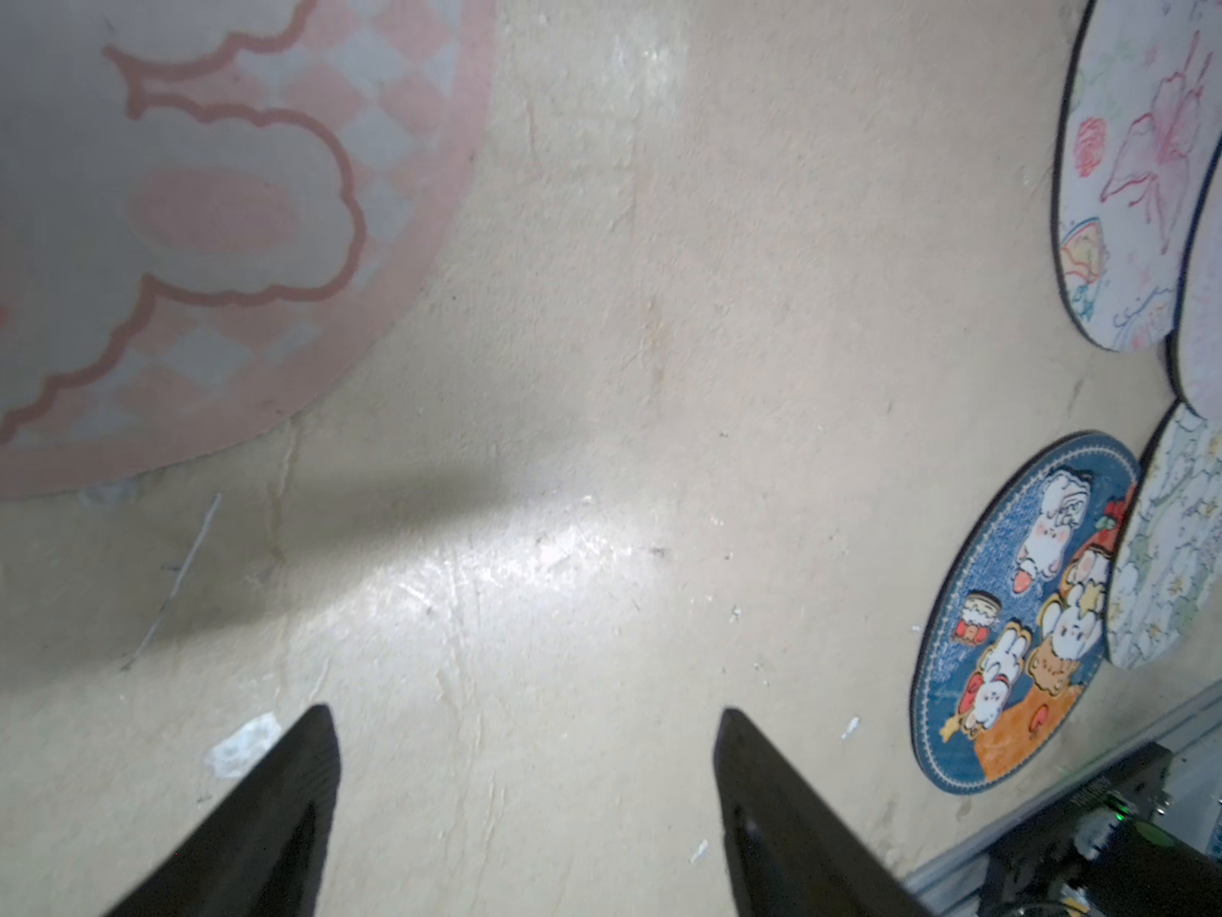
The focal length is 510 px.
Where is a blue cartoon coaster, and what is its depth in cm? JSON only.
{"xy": [1013, 638], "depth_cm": 24.6}
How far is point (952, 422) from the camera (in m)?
0.193
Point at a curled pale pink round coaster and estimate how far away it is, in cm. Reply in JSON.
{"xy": [147, 199], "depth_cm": 8.9}
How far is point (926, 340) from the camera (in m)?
0.177
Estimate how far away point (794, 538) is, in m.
0.173
